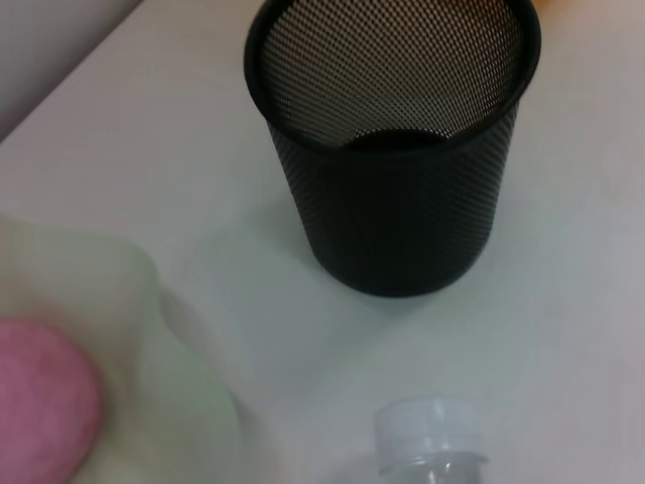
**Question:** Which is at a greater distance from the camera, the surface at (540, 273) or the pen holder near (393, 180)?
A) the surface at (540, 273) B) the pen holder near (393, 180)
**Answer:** A)

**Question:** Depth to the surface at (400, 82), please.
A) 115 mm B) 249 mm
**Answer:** B)

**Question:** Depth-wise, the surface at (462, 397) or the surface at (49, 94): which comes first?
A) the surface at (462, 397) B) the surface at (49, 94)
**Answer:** A)

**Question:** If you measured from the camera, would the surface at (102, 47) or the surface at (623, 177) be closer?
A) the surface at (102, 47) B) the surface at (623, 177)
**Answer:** B)

